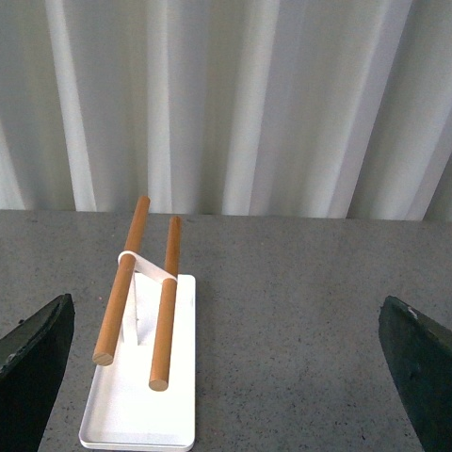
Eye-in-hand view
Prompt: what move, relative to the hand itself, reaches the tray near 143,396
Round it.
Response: That's 5 centimeters left, 26 centimeters down and 17 centimeters forward.

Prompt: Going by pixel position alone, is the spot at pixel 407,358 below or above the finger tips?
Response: In the photo, the spot at pixel 407,358 is below the finger tips.

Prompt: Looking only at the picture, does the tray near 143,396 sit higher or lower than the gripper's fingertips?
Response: In the picture, the tray near 143,396 appears lower than the gripper's fingertips.

